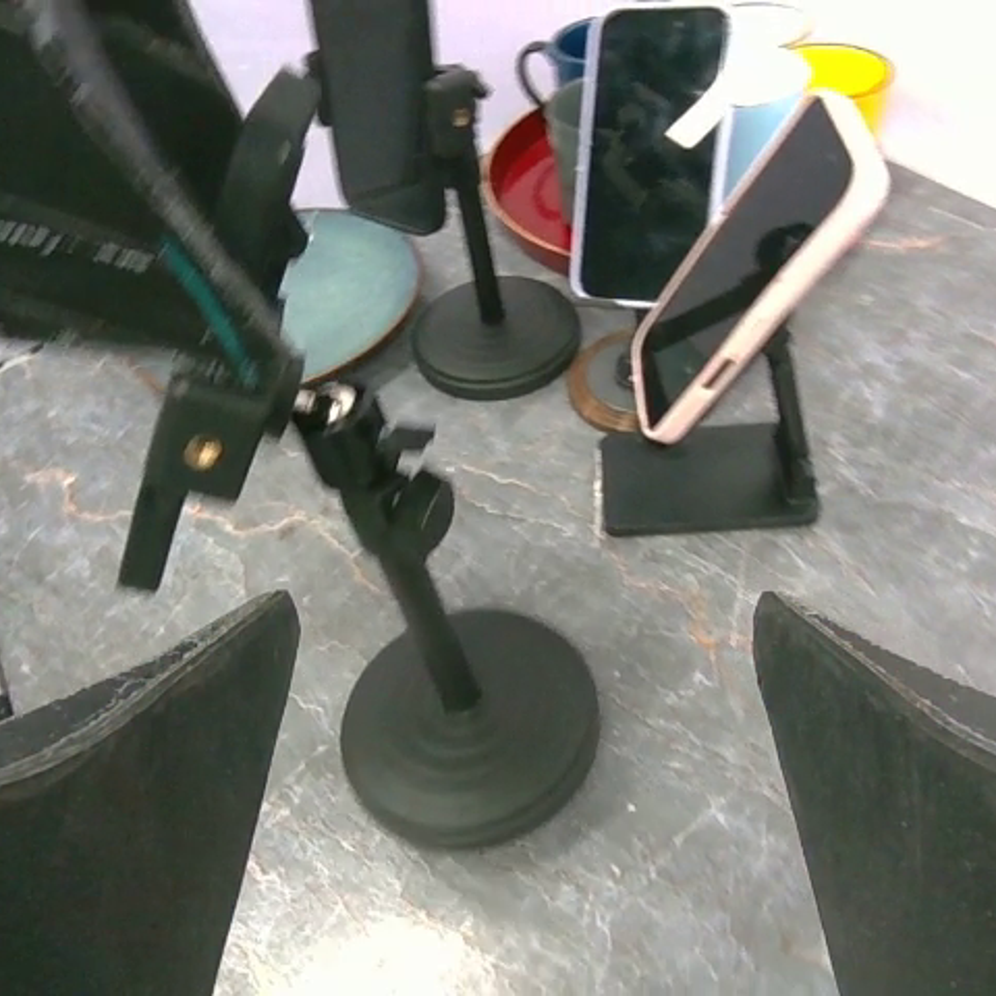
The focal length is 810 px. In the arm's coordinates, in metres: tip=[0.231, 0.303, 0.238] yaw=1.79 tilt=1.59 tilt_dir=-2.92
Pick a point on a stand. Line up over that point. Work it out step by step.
Stand: pixel (733, 478)
Going straight down, the gripper lands at: (584, 930)
Gap right in the picture ≈ 0.090 m
Gap up in the picture ≈ 0.218 m
Picture right, in the arm's axes = (cos(yaw), sin(yaw)) = (cos(1.79), sin(1.79)) = (-0.217, 0.976)
Picture up, in the arm's axes = (-sin(yaw), cos(yaw)) = (-0.976, -0.217)
Move = gap right · picture right + gap up · picture up = 0.090 · (-0.217, 0.976) + 0.218 · (-0.976, -0.217) = (-0.232, 0.041) m
Goal = tip + move = (0.231, 0.303) + (-0.232, 0.041) = (-0.001, 0.344) m
Length of the move = √((-0.232)² + 0.041²) = 0.236 m
Lined up to begin with (within 0.02 m)? 0.236 ≥ 0.02, so no
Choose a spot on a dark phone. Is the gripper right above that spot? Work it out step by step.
Dark phone: pixel (378, 61)
Going straight down, the gripper lands at: (584, 930)
Gap right in the picture ≈ -0.071 m
Gap up in the picture ≈ 0.317 m
Picture right, in the arm's axes = (cos(yaw), sin(yaw)) = (cos(1.79), sin(1.79)) = (-0.217, 0.976)
Picture up, in the arm's axes = (-sin(yaw), cos(yaw)) = (-0.976, -0.217)
Move = gap right · picture right + gap up · picture up = -0.071 · (-0.217, 0.976) + 0.317 · (-0.976, -0.217) = (-0.294, -0.138) m
Goal = tip + move = (0.231, 0.303) + (-0.294, -0.138) = (-0.063, 0.165) m
Length of the move = √((-0.294)² + (-0.138)²) = 0.325 m
Lined up (within 0.02 m)? 0.325 ≥ 0.02, so no
